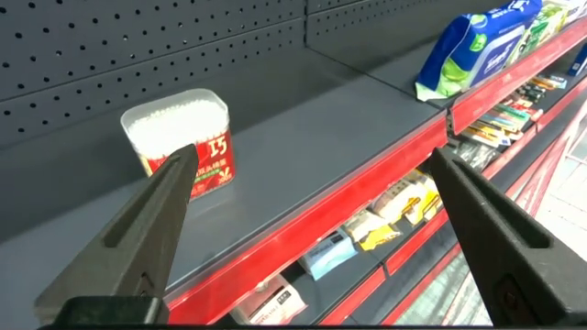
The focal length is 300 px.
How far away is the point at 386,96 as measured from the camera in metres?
0.451

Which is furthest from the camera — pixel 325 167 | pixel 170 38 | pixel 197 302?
pixel 170 38

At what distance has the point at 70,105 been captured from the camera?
40.6 centimetres

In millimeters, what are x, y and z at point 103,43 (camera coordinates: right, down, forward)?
(-255, -171, 404)

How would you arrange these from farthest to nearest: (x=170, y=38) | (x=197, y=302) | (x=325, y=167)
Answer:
1. (x=170, y=38)
2. (x=325, y=167)
3. (x=197, y=302)

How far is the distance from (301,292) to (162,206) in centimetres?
62.6

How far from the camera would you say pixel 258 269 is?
0.930 ft

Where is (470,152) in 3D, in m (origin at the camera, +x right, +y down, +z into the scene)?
(0.532, -0.054, 0.904)

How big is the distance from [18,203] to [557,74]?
1.799 metres

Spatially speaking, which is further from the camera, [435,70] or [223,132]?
[435,70]

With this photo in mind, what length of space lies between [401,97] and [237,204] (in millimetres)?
296

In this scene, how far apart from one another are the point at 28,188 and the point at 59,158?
0.048 m

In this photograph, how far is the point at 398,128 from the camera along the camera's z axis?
0.390 m

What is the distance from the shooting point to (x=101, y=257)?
77 millimetres

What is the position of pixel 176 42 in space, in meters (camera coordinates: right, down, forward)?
(-0.176, -0.193, 0.455)

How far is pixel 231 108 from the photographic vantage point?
1.438 feet

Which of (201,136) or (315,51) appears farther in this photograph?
(315,51)

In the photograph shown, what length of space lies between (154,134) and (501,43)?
1.427 ft

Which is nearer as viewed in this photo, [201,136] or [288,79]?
[201,136]

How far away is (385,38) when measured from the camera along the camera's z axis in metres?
0.624

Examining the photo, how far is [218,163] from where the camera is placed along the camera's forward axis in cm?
29.9

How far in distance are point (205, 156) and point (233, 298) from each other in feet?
0.437

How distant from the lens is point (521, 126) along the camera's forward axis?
1051mm
